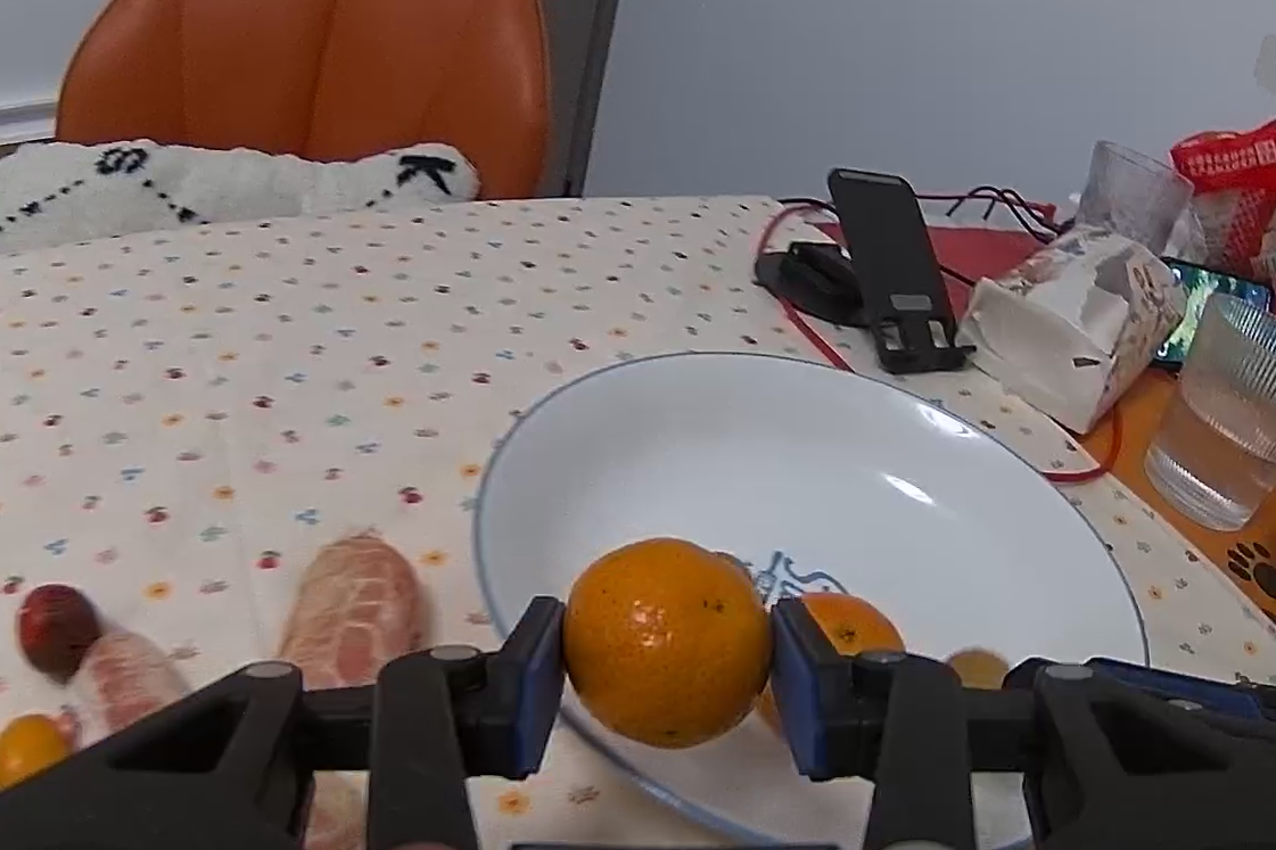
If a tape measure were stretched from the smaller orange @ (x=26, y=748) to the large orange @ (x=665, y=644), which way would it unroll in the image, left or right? right
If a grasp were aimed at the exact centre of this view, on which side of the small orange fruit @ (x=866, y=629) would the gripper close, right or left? left
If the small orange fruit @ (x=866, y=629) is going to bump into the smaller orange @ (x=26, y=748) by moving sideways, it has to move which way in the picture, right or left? left
